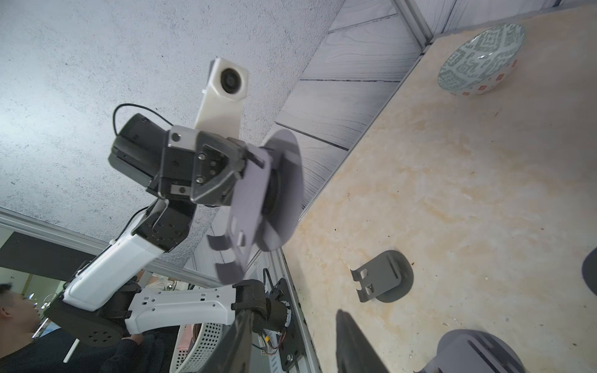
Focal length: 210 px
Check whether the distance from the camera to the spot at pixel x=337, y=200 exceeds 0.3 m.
Yes

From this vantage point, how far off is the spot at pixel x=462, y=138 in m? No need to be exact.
0.37 m from the camera.

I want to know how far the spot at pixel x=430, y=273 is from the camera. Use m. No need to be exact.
Roughly 0.32 m from the viewpoint.

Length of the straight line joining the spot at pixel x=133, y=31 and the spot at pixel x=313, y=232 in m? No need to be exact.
It comes to 0.59 m.

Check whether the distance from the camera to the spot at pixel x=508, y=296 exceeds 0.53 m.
No

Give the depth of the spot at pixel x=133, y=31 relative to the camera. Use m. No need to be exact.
Roughly 0.44 m from the viewpoint.

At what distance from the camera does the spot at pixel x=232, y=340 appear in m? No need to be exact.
0.07 m, roughly.

